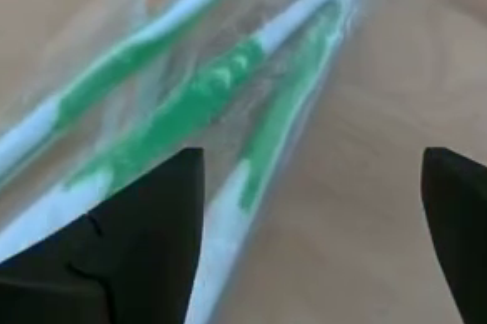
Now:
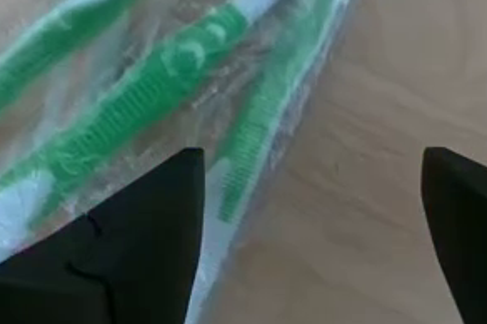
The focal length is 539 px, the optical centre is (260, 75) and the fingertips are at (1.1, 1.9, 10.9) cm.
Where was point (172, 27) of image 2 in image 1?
[207, 58]
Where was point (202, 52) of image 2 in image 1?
[229, 77]
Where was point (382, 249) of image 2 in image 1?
[380, 234]
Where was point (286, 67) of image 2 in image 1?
[294, 88]
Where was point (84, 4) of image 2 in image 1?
[140, 41]
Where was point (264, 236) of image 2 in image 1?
[279, 221]
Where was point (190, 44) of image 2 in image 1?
[221, 71]
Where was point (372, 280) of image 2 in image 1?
[370, 259]
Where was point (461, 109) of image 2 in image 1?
[438, 119]
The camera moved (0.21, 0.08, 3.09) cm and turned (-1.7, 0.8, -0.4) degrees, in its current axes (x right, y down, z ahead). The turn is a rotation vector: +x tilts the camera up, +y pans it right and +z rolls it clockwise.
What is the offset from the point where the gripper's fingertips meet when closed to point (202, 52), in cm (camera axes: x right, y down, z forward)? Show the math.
Same point in image 1: (229, 77)
Lens distortion: small
Corrected for the turn = (229, 77) rotated by (1.7, -0.8, 0.4) degrees = (221, 61)
Disparity in x = 221 - 202 = 19 px
Pixels from centre = 221 - 260 = -39 px
Depth = (focal length * move right - pixels from centre * move ahead) / disparity = (539 * 0.21 - (-39) * 3.09) / 19 = (113.19 - (-120.51)) / 19 = 233.7 / 19 = 12.3 cm
Right of the camera = (x - centre x) * depth / focal length = (202 - 260) * 12.3 / 539 = -1.3 cm
Down from the camera = (y - centre y) * depth / focal length = (52 - 75) * 12.3 / 539 = -0.5 cm
From the fingertips = (right, down, depth) - fingertips = (-1.3, -0.5, 12.3) - (1.1, 1.9, 10.9) = (-2.4, -2.4, 1.4) cm
Is that point where the fingertips would close? no
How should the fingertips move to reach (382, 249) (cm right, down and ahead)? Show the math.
Same point in image 1: (380, 234)
Lens distortion: small
Corrected for the turn = (380, 234) rotated by (1.7, -0.8, 0.4) degrees = (370, 217)
Disparity in y = 217 - 249 = -32 px
Pixels from centre = 217 - 75 = 142 px
Depth = (focal length * move down - pixels from centre * move ahead) / disparity = (539 * 0.08 - 142 * 3.09) / (-32) = (43.12 - 438.78) / (-32) = -395.66 / (-32) = 12.4 cm
Right of the camera = (x - centre x) * depth / focal length = (382 - 260) * 12.4 / 539 = 2.8 cm
Down from the camera = (y - centre y) * depth / focal length = (249 - 75) * 12.4 / 539 = 4.0 cm
From the fingertips = (right, down, depth) - fingertips = (2.8, 4.0, 12.4) - (1.1, 1.9, 10.9) = (1.7, 2.1, 1.5) cm
Is that point where the fingertips would close? no
